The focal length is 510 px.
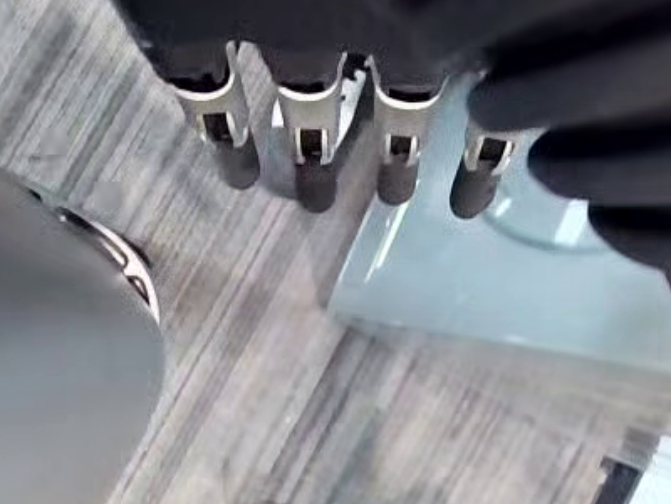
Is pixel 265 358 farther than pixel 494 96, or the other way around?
pixel 265 358

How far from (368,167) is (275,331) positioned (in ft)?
0.78

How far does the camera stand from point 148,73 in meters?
0.61

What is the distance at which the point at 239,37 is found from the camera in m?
0.08

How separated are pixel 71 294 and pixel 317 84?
0.12 m

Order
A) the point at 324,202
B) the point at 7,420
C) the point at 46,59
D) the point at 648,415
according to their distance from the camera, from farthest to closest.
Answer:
the point at 46,59 → the point at 648,415 → the point at 324,202 → the point at 7,420

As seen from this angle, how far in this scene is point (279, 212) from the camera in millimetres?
635

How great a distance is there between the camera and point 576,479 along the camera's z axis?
72.6 centimetres

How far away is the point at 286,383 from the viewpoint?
628mm

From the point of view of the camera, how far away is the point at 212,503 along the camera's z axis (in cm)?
60.4

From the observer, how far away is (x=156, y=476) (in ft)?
1.94

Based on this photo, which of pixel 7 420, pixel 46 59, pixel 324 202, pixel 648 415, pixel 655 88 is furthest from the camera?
pixel 46 59

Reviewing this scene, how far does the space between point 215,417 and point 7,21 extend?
0.46m

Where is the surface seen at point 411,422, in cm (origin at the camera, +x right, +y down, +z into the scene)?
(10.3, 23.1, 66.3)

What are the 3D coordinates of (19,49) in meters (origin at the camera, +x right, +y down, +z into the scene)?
(-0.313, -0.200, 0.584)

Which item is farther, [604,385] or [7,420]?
[604,385]

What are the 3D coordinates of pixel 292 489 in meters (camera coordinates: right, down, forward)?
(-0.053, 0.298, 0.625)

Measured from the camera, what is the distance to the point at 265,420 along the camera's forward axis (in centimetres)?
62.1

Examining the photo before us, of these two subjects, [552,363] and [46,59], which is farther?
[46,59]

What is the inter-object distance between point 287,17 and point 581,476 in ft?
2.80

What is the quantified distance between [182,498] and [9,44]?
512 mm

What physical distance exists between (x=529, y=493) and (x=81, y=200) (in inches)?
27.61

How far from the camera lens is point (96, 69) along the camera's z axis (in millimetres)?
598
